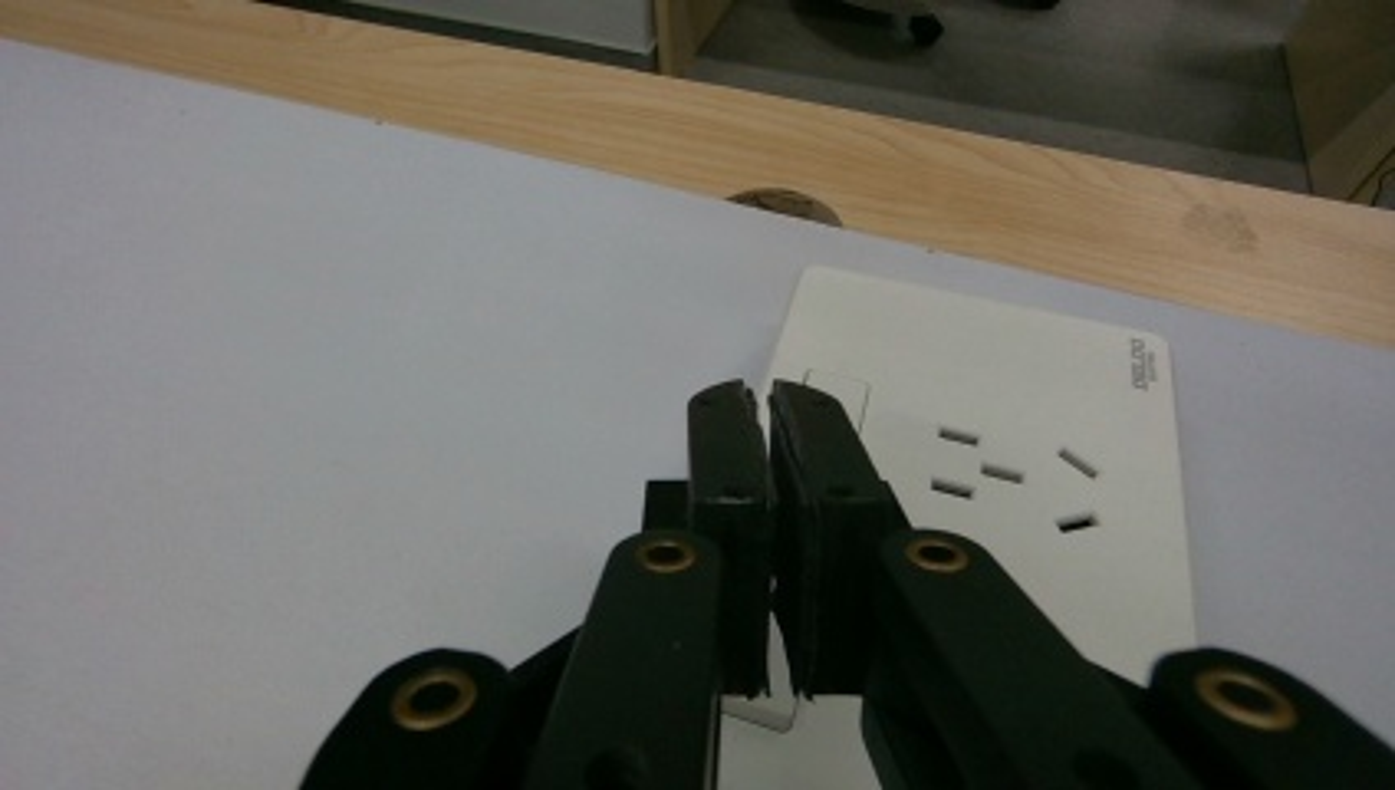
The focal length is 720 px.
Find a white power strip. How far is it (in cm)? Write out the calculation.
Location: (1051, 495)
Opposite edges: (823, 271), (1186, 543)
Size in the image = sqrt((1186 - 823)**2 + (543 - 271)**2) = 454 px
Physical size ~ 9.4 cm
Distance = focal length * physical size / size in the image = 720 * 9.4 / 454 = 14.9 cm
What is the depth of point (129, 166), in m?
0.250
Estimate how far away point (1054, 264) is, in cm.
24.1
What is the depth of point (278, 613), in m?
0.151
